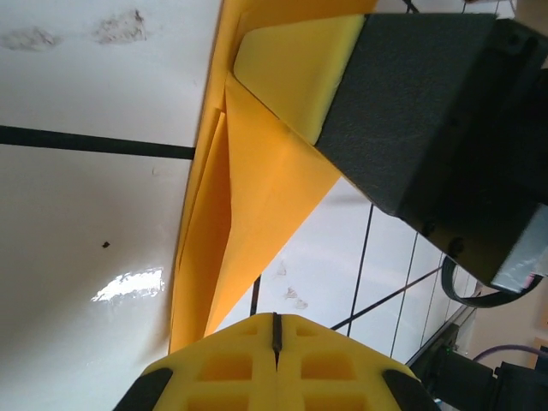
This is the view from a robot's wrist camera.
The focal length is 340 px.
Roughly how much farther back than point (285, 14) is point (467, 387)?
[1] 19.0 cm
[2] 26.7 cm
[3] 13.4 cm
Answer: 2
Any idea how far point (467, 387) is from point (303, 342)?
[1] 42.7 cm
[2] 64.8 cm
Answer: 1
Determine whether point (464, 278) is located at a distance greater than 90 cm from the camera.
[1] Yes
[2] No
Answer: 2
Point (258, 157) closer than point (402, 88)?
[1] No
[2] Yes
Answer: 1
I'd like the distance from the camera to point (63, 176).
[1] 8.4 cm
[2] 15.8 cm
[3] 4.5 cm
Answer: 1
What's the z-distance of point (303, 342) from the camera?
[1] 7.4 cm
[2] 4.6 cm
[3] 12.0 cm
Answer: 1
